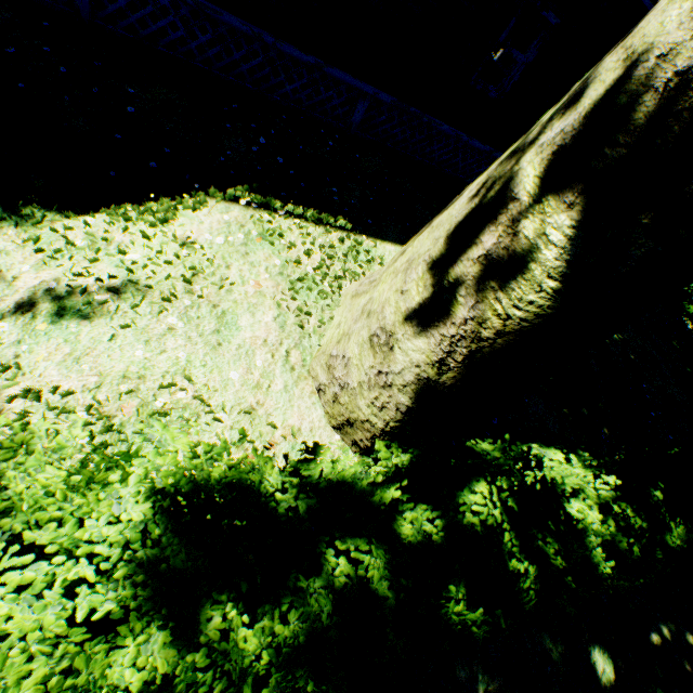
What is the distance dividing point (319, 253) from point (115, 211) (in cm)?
241

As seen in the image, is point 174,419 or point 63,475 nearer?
point 63,475

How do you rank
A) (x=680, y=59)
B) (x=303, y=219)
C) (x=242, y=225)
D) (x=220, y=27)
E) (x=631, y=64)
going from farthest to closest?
(x=220, y=27)
(x=303, y=219)
(x=242, y=225)
(x=631, y=64)
(x=680, y=59)

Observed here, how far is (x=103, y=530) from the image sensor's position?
1435 millimetres

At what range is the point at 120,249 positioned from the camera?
344cm

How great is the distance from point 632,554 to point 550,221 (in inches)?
114

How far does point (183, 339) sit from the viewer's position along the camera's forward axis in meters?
3.36

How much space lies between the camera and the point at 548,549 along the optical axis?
2605 millimetres

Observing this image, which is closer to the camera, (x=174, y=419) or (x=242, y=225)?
(x=174, y=419)

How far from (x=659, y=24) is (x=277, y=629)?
3.84 meters

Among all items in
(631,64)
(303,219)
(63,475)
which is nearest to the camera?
(63,475)

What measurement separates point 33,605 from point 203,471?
0.78 meters

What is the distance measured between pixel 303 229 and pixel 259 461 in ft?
12.7

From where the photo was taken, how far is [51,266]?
11.3 feet

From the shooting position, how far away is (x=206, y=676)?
58.1 inches

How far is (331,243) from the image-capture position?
5113mm

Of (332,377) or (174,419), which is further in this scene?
(332,377)

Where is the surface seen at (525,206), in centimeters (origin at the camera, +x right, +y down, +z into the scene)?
(131, -102, 252)

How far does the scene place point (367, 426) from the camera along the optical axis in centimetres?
329

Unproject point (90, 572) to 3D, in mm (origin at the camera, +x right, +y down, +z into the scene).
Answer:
(-1001, 883, 1354)

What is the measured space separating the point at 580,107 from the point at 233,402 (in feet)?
11.6

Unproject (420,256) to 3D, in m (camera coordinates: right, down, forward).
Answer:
(0.73, -0.89, 3.40)

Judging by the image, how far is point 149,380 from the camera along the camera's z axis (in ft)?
9.98
